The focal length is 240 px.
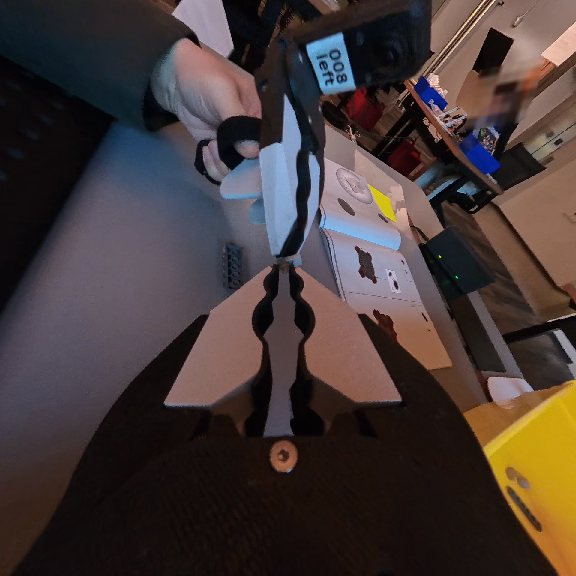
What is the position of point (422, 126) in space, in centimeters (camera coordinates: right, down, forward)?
(121.4, -145.5, 218.0)

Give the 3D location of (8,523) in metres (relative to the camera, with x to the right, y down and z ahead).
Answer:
(-0.115, 0.097, 0.099)

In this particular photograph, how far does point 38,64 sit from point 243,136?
0.172m

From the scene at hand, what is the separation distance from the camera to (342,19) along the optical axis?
0.533 feet

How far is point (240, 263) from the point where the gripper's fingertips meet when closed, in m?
0.083

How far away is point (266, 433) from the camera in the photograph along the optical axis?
0.168 metres

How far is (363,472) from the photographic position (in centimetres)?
4.8

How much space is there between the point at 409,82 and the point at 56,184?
3171 millimetres

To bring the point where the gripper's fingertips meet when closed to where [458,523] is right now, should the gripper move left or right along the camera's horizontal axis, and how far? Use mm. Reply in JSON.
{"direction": "right", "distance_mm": 31}

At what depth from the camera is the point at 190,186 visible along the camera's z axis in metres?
0.243

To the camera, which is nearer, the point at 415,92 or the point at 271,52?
the point at 271,52

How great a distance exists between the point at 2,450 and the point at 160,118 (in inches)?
10.80

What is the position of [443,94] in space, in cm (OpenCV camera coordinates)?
(148.9, -184.7, 230.8)

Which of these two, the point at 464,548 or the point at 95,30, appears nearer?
the point at 464,548

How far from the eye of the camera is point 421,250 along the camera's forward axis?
498mm

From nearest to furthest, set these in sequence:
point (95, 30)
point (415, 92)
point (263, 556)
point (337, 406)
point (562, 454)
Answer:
point (263, 556) < point (337, 406) < point (95, 30) < point (562, 454) < point (415, 92)

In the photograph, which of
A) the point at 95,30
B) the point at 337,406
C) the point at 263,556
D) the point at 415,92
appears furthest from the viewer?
the point at 415,92

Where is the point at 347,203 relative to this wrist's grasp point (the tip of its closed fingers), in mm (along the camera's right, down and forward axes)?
(100, -125, 242)

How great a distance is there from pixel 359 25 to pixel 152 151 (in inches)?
7.92

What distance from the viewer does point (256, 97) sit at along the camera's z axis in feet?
0.636

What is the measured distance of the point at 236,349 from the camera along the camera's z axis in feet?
0.263

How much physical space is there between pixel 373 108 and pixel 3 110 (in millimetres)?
4036

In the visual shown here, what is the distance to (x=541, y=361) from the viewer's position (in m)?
2.662

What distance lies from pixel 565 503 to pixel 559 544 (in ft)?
0.145

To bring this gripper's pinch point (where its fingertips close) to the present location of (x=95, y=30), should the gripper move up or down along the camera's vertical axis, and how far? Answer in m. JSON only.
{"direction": "up", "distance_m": 0.176}

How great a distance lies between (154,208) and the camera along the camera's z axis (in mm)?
208

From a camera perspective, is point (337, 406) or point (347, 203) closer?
point (337, 406)
